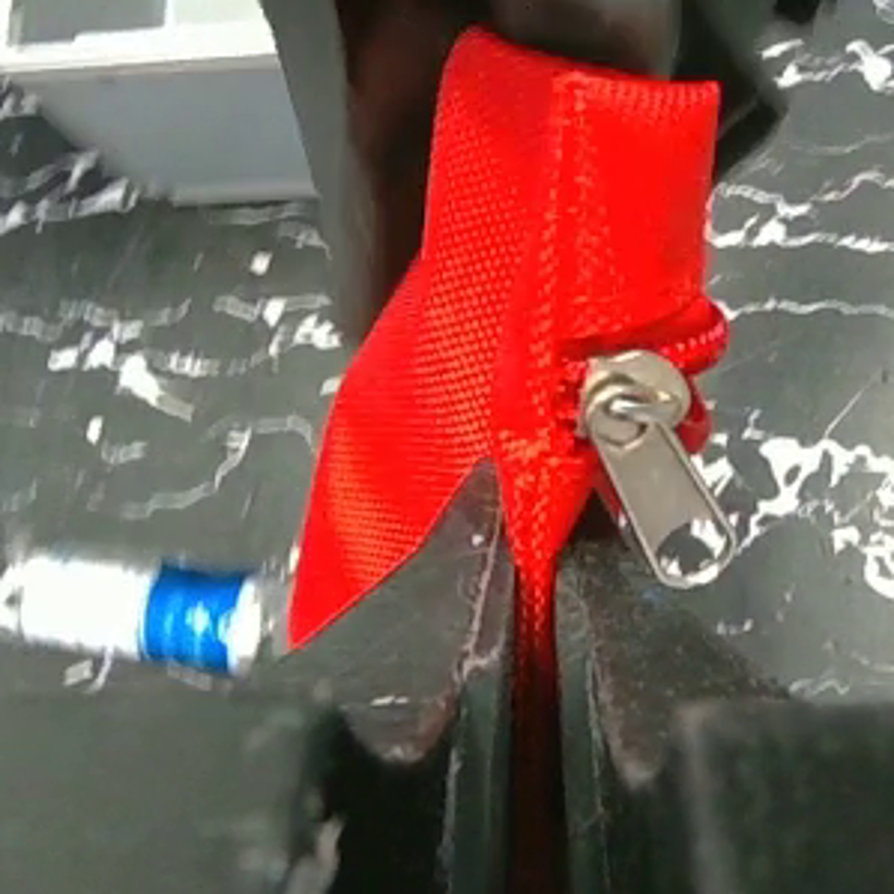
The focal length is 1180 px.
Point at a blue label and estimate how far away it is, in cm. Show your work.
Location: (192, 605)
Opposite edges: (183, 664), (197, 572)
Apparent size = √((197 − 183)² + (664 − 572)²) = 93 px
True size ≈ 3.1 cm
Depth = focal length × true size / apparent size = 1180 × 3.1 / 93 = 39.3 cm
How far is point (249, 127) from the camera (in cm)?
41.0
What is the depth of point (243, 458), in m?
0.45
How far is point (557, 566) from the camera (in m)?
0.11
